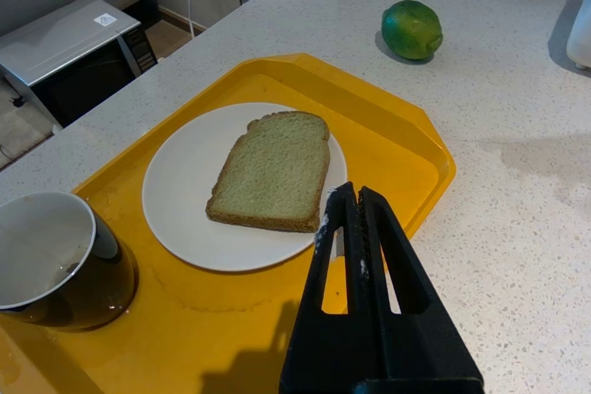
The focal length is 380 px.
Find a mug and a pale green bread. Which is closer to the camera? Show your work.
Mug: pixel (43, 268), depth: about 30.5 cm
Pale green bread: pixel (267, 188), depth: about 35.5 cm
Depths: 30.5 < 35.5
Closer: mug
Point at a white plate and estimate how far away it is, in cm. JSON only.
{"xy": [219, 246], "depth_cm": 34.4}
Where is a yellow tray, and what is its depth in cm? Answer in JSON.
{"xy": [185, 357], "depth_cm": 30.4}
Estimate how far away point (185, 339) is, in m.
0.311
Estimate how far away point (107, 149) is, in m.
0.419
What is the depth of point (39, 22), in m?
1.442
